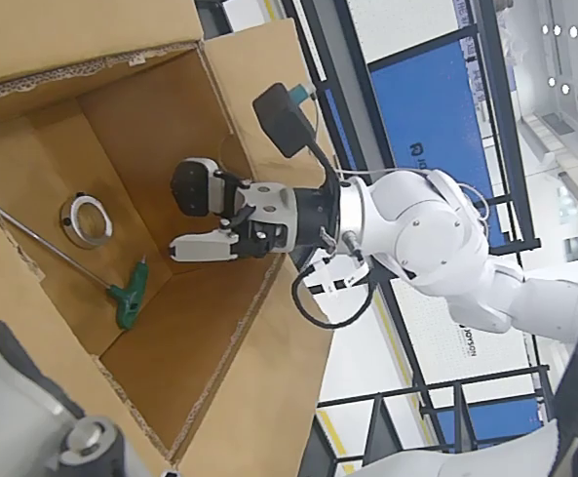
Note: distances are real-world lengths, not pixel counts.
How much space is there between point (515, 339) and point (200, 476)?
3.637 meters

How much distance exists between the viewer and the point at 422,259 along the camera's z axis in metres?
0.456

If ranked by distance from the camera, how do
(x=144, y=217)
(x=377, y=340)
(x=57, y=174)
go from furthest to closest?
(x=377, y=340)
(x=144, y=217)
(x=57, y=174)

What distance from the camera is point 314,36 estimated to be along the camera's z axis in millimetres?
1017

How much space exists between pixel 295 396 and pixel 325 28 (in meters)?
0.843

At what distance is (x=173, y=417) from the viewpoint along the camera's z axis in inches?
12.84

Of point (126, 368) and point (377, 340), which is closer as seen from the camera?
point (126, 368)

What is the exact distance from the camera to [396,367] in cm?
367.6

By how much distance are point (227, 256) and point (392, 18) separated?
9.616ft

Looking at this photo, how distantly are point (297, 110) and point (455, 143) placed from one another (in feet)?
9.791

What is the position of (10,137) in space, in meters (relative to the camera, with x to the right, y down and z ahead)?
(-0.240, -0.086, 0.446)

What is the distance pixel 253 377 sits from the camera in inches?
15.79

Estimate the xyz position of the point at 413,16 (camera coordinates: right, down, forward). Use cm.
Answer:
(74.7, -132.8, 289.5)

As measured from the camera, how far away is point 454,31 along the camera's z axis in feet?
9.343

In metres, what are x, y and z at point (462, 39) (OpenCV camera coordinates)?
(1.041, -1.199, 2.853)

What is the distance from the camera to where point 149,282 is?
1.840 ft

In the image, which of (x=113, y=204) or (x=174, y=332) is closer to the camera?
(x=174, y=332)

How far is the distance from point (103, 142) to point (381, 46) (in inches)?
110.38

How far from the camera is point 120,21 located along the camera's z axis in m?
0.353

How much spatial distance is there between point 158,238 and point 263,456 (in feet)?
1.021

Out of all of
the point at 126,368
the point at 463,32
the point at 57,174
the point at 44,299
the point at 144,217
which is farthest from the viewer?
the point at 463,32

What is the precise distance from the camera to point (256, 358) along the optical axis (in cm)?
41.8

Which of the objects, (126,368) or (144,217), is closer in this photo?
(126,368)
